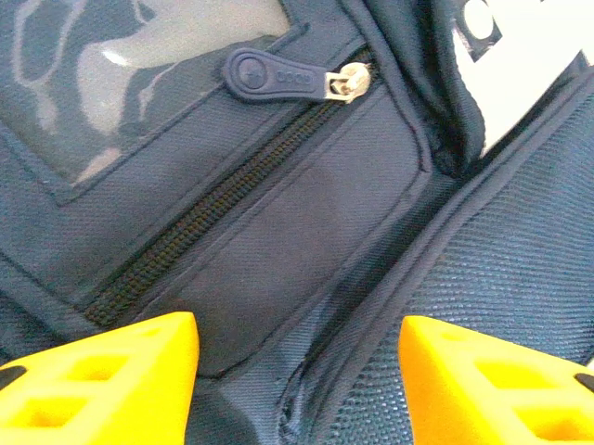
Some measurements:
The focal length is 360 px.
1. Check whether the closed zipper seen at <214, 218> sits less than 8 centimetres away from the jaw tips.
[a] No
[b] Yes
b
